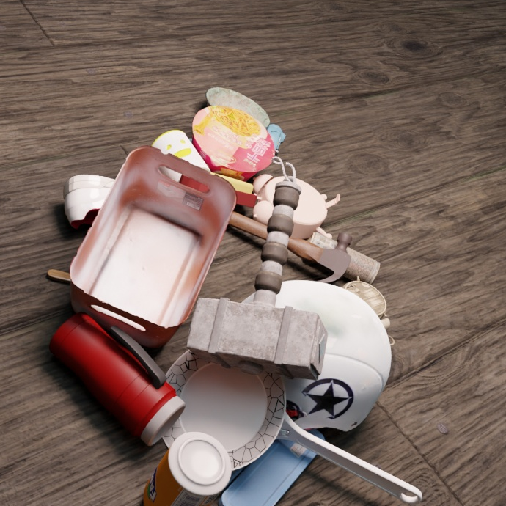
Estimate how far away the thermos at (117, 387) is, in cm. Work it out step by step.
Edge pixels: (67, 320), (171, 428)
Actual size across the line of sight ≈ 21.1 cm
Size in pixels = sqrt((171 - 67)^2 + (428 - 320)^2) = 150 px
Focal length ≈ 670 px
Depth = focal length * actual size / size in pixels = 670 * 21.1 / 150 = 94.2 cm
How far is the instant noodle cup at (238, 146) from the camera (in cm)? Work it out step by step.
Edge pixels: (193, 142), (273, 142)
Actual size across the line of sight ≈ 16.2 cm
Size in pixels = 273 - 193 = 80 px
Depth = focal length * actual size / size in pixels = 670 * 16.2 / 80 = 135.7 cm
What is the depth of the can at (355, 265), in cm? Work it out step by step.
Edge pixels: (308, 240), (377, 276)
Actual size across the line of sight ≈ 14.6 cm
Size in pixels = sqrt((377 - 308)^2 + (276 - 240)^2) = 78 px
Depth = focal length * actual size / size in pixels = 670 * 14.6 / 78 = 125.4 cm
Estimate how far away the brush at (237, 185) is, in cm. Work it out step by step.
Edge pixels: (182, 175), (256, 202)
Actual size across the line of sight ≈ 14.8 cm
Size in pixels = sqrt((256 - 182)^2 + (202 - 175)^2) = 79 px
Depth = focal length * actual size / size in pixels = 670 * 14.8 / 79 = 125.5 cm
